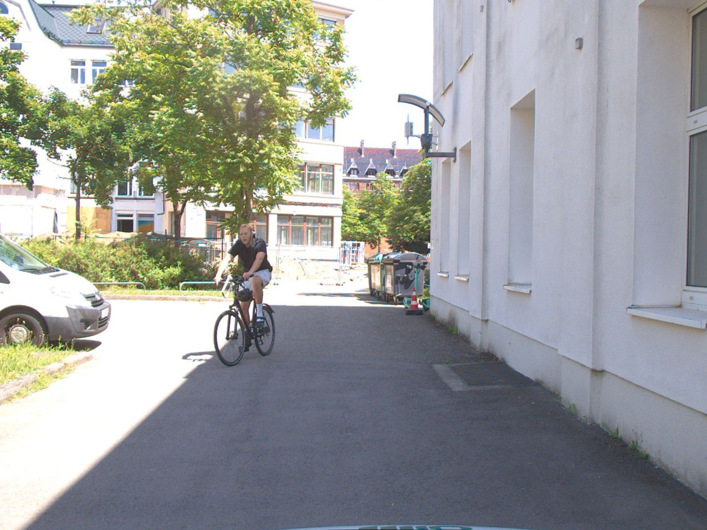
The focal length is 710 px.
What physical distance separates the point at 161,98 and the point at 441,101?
46.0ft

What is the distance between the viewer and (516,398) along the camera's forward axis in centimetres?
718

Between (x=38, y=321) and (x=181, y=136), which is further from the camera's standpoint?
(x=181, y=136)

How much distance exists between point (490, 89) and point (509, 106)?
1063mm

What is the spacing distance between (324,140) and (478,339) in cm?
5016

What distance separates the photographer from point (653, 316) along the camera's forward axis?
5.17 m

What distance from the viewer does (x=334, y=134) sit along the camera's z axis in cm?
5981

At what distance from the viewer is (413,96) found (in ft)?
43.9

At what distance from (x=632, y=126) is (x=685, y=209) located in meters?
0.75

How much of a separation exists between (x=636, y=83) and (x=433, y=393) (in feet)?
12.1

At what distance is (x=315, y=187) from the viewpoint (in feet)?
211

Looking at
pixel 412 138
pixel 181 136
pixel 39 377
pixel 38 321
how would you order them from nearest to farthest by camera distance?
pixel 39 377 < pixel 38 321 < pixel 412 138 < pixel 181 136

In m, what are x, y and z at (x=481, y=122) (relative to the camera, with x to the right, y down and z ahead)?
(1.95, -2.08, 10.82)

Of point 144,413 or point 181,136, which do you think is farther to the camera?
point 181,136

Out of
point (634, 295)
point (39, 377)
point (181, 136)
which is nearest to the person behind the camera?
point (634, 295)

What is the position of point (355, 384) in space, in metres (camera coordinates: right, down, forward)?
(0.02, 1.31, 8.21)

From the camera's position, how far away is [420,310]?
16.9 metres

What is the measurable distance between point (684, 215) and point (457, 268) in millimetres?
7879

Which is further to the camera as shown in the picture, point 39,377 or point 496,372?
point 496,372

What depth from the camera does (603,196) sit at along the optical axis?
6089 millimetres

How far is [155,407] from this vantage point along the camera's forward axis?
23.5 ft

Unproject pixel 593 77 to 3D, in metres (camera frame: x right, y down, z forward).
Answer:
(2.10, -1.57, 6.18)

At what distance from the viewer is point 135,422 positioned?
6.61m
